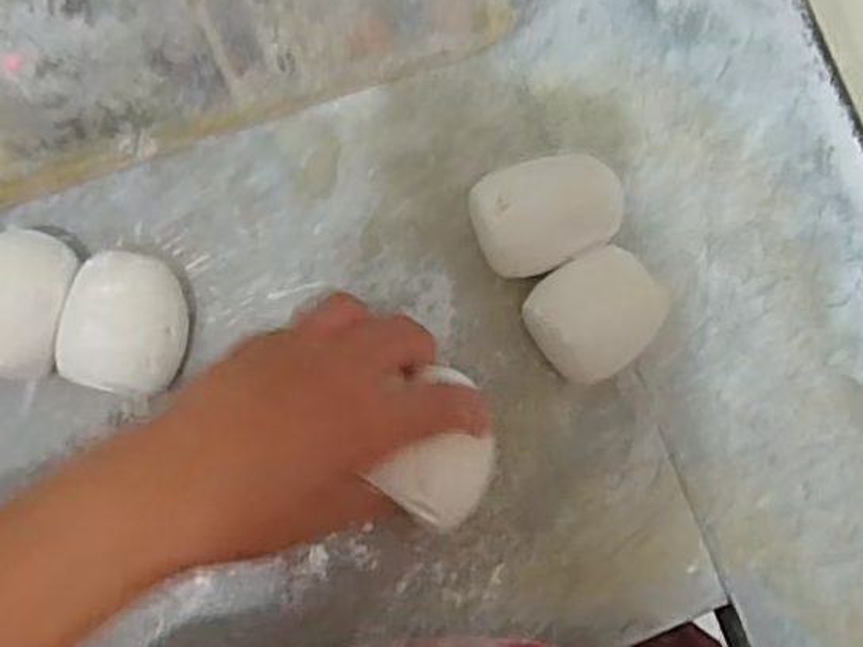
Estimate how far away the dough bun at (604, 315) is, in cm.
42.3
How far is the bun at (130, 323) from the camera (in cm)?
39.5
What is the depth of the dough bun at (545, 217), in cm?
42.4
